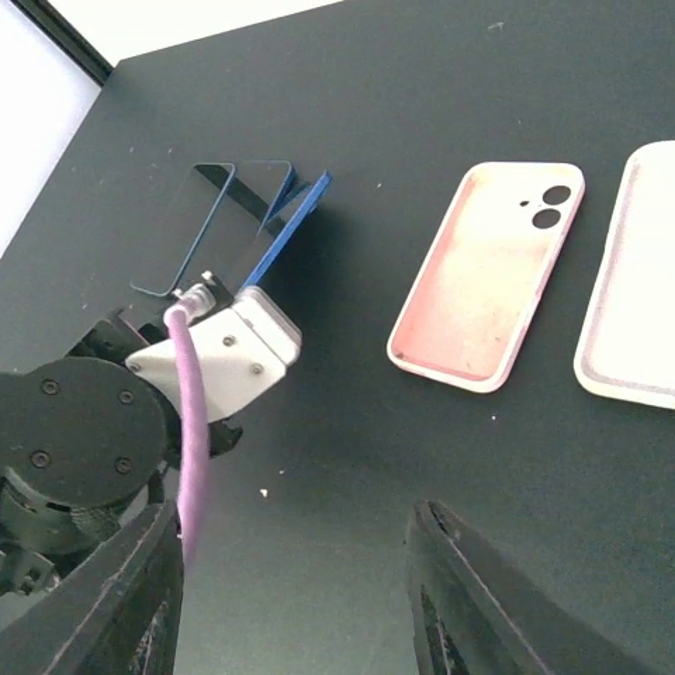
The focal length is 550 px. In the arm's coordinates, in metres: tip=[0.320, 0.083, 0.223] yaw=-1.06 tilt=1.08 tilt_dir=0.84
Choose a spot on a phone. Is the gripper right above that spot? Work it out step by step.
Phone: pixel (460, 329)
Going straight down, the gripper lands at: (532, 614)
Gap right in the image ~ -0.008 m
Gap up in the image ~ 0.156 m
Image right, in the arm's axes = (cos(yaw), sin(yaw)) = (cos(-1.06), sin(-1.06)) = (0.489, -0.872)
Image up, in the arm's axes = (-sin(yaw), cos(yaw)) = (0.872, 0.489)
Move = gap right * image right + gap up * image up = -0.008 * (0.489, -0.872) + 0.156 * (0.872, 0.489) = (0.132, 0.083) m
Goal = tip + move = (0.320, 0.083) + (0.132, 0.083) = (0.452, 0.166) m
Distance to move = sqrt(0.132**2 + 0.083**2) = 0.156 m
Lined up (within 0.02 m)? 0.156 >= 0.02, so no
